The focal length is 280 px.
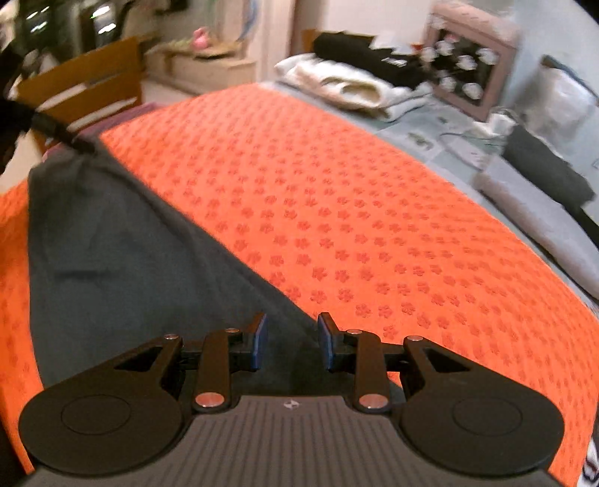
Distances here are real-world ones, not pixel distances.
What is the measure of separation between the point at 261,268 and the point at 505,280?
0.841ft

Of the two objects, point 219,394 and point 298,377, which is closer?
point 219,394

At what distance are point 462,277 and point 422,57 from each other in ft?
2.480

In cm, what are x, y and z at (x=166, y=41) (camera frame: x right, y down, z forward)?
(-189.1, -315.5, 294.4)

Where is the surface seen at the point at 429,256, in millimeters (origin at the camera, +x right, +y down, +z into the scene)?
(132, 2, 249)

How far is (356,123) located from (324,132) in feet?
0.276

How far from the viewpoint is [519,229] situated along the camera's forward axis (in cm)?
30.4

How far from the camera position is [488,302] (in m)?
0.220

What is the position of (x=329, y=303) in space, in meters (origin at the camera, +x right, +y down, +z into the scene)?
(0.027, 0.037, 0.207)

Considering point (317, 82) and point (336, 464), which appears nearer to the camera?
point (336, 464)

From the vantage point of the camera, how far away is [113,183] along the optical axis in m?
0.243

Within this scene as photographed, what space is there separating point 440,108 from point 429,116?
125 mm

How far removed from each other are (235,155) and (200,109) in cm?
16.8

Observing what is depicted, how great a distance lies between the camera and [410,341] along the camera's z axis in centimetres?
8.8

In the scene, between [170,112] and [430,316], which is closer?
[430,316]

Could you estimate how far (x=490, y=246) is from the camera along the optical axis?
0.270 m

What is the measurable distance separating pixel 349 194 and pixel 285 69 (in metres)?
0.394

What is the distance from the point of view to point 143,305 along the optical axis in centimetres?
17.3

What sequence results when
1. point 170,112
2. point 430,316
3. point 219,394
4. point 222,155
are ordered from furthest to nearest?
point 170,112
point 222,155
point 430,316
point 219,394

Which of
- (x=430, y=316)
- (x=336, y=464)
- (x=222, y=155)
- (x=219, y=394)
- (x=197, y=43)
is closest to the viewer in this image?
(x=336, y=464)

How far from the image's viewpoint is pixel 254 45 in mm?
2157

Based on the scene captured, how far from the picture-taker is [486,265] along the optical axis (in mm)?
250

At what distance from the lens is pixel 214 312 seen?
180mm
